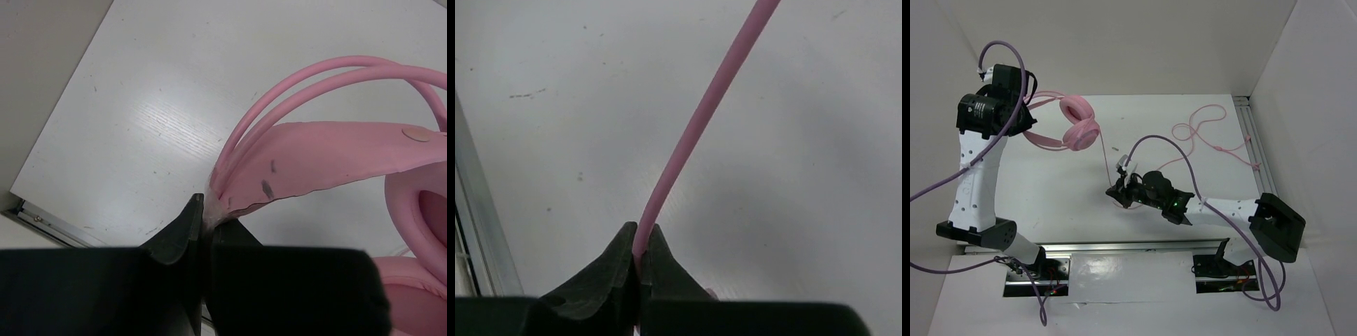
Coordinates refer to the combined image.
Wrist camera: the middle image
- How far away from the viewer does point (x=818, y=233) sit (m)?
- 0.291 meters or so.
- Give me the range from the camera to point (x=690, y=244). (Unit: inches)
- Looks like 11.8 inches.
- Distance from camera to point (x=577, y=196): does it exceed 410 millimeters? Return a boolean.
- false
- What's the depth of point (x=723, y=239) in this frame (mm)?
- Its depth is about 297 millimeters.
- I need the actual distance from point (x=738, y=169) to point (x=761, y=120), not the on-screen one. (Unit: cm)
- They're about 5.3 centimeters apart.
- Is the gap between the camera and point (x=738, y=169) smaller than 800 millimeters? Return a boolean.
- true
